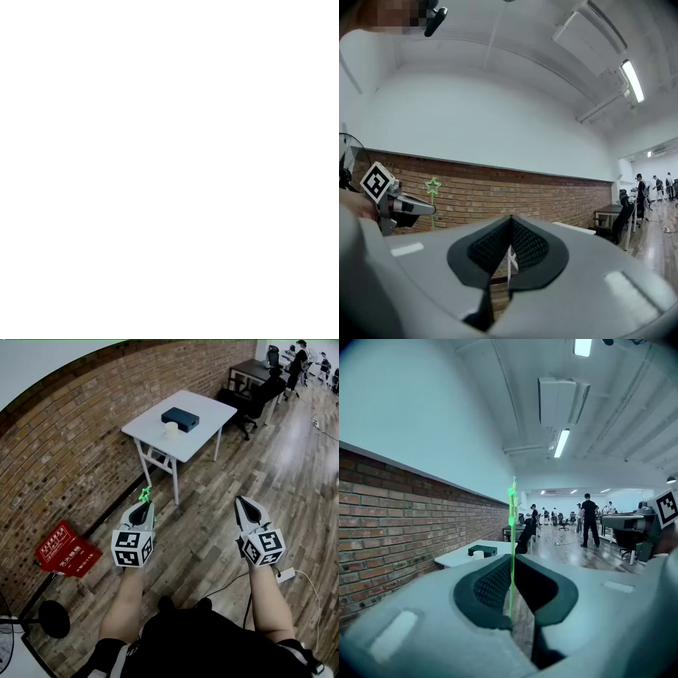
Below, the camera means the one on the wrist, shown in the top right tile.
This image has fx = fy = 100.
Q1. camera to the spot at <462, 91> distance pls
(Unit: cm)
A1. 106.1 centimeters or so.

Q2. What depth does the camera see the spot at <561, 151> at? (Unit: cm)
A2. Roughly 140.7 centimeters from the viewpoint.

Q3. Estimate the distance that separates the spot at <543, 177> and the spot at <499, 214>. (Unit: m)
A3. Just about 0.767 meters.

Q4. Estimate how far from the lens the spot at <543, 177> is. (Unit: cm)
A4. The spot at <543, 177> sits about 135.8 centimeters away.

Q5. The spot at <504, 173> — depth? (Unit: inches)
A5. Approximately 46.5 inches.

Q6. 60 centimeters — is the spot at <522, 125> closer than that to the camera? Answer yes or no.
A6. no

